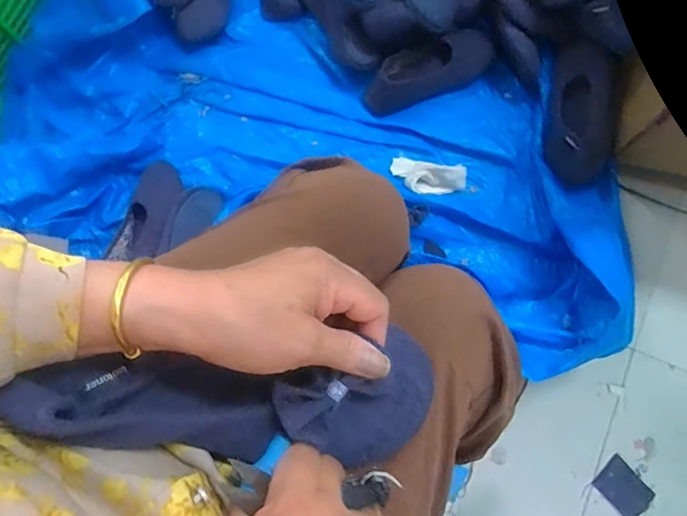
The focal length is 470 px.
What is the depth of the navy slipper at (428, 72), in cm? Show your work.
Edge pixels: (362, 96), (492, 47)
Real span across the line of sight ≈ 25.1 cm
Span in the image = √((492 − 362)² + (96 − 47)²) = 139 px
Depth = focal length × real span / span in the image = 470 × 25.1 / 139 = 84.9 cm
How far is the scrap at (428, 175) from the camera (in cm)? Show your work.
Edge pixels: (391, 172), (466, 183)
Real span across the line of sight ≈ 13.2 cm
Span in the image = √((466 − 391)² + (183 − 172)²) = 76 px
Depth = focal length × real span / span in the image = 470 × 13.2 / 76 = 81.6 cm
